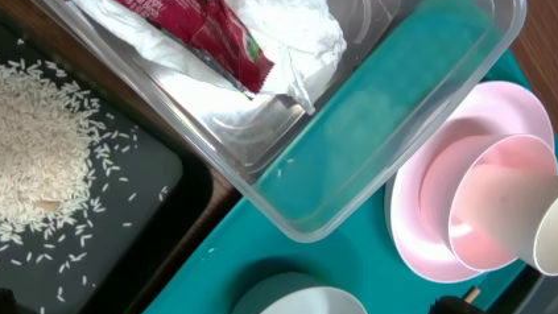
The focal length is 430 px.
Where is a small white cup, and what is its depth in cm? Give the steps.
Position in the image: (536, 211)
Opposite edges: (522, 258), (537, 173)
Size in the image = sqrt((537 - 522)**2 + (258 - 173)**2) = 86 px
Physical size ~ 6.8 cm
Depth = focal length * physical size / size in the image = 430 * 6.8 / 86 = 34.0 cm
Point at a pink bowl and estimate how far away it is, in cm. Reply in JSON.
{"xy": [521, 152], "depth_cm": 35.5}
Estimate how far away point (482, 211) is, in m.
0.359
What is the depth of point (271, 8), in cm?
26.6
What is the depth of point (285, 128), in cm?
31.7
